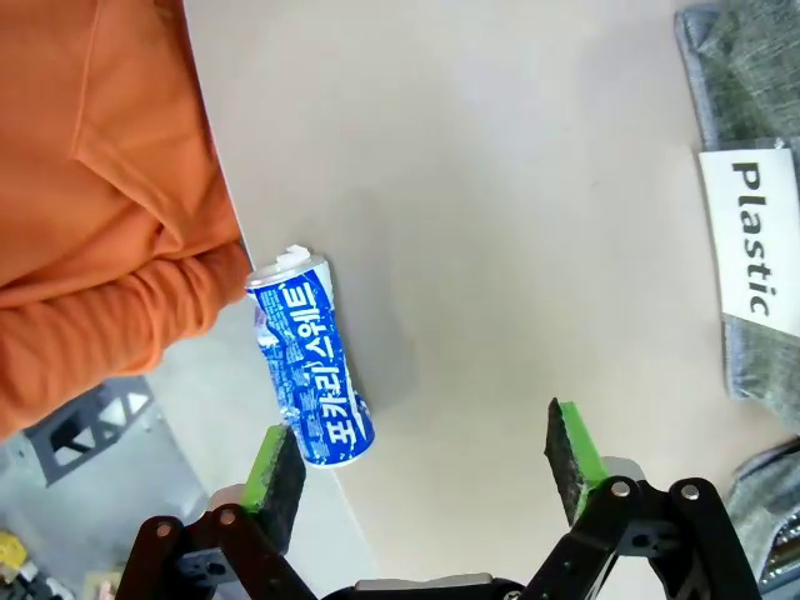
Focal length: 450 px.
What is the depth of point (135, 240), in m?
0.287
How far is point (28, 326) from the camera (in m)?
0.225
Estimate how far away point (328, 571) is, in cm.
150.4
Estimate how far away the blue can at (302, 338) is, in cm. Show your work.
Real size ≈ 13.2 cm
Endpoints: (280, 254), (337, 465)
Size in the image = √((337 − 280)² + (465 − 254)²) = 219 px
Distance from the camera = focal length × real size / size in the image = 450 × 13.2 / 219 = 27.1 cm
